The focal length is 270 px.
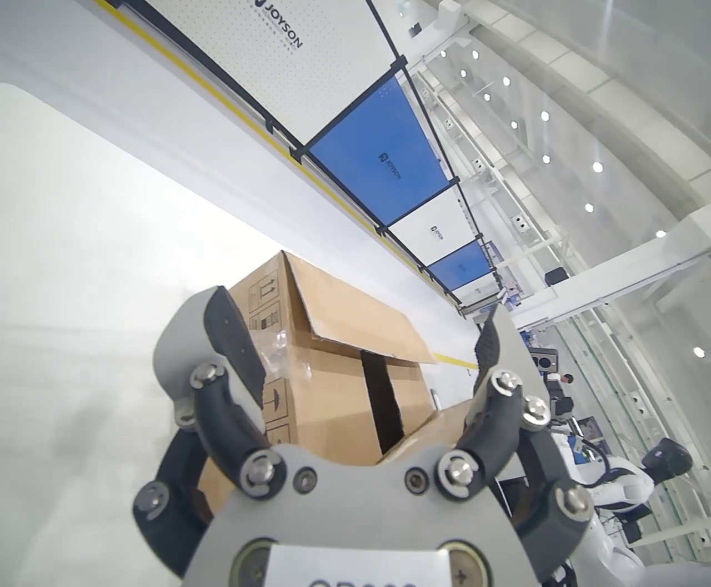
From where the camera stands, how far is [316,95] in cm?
199.2

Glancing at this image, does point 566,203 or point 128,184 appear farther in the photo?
point 566,203

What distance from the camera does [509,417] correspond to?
2.85 inches

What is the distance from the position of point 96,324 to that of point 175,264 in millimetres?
123

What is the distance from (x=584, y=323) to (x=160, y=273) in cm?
744.4

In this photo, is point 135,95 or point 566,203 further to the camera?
point 566,203

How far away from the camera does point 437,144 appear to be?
261.8cm

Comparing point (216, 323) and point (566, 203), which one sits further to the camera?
point (566, 203)

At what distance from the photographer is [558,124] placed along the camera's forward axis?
4.922m

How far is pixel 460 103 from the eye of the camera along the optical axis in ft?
21.026

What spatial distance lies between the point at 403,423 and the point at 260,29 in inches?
92.72

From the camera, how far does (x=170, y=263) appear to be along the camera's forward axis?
349mm

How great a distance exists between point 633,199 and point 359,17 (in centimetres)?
517.7

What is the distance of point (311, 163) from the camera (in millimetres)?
2474

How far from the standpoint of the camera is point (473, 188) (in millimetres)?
6123

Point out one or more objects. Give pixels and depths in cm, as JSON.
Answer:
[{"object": "box", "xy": [334, 354], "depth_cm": 28.8}]

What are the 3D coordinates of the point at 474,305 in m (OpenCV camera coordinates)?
(2.435, 0.254, 5.741)

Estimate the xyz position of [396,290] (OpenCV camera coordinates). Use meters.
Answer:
(0.402, -0.032, 3.067)
